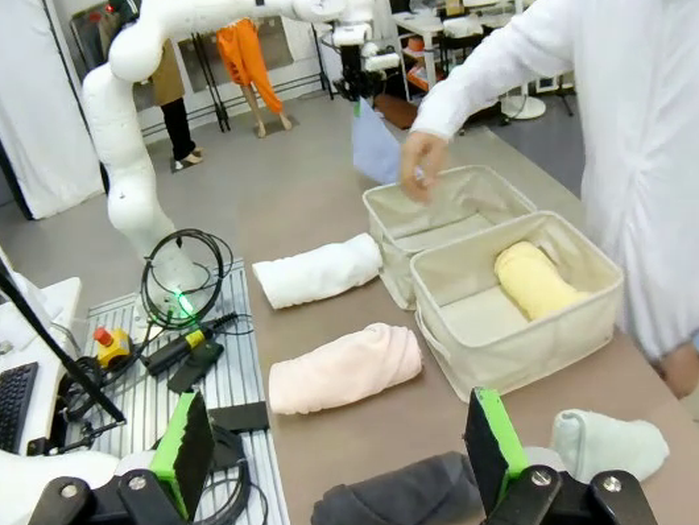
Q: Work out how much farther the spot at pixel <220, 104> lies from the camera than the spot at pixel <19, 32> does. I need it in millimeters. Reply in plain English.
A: 1196 mm.
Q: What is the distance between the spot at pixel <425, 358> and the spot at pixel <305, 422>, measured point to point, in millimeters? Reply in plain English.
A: Around 220 mm.
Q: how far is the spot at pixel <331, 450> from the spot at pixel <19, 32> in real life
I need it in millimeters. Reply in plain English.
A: roughly 4011 mm
